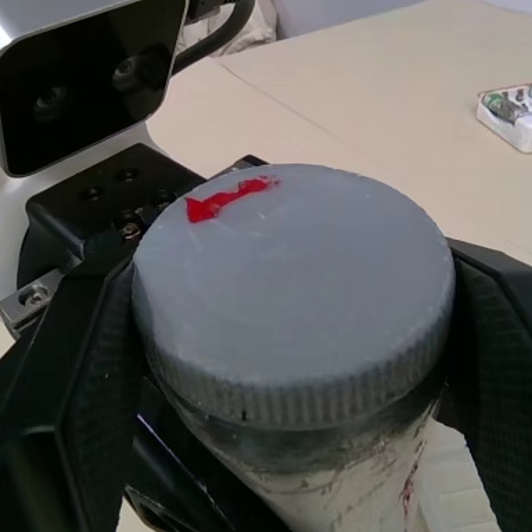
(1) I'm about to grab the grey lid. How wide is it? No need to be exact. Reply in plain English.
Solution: Something like 2in.
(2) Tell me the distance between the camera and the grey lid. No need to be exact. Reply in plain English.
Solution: Roughly 3in.
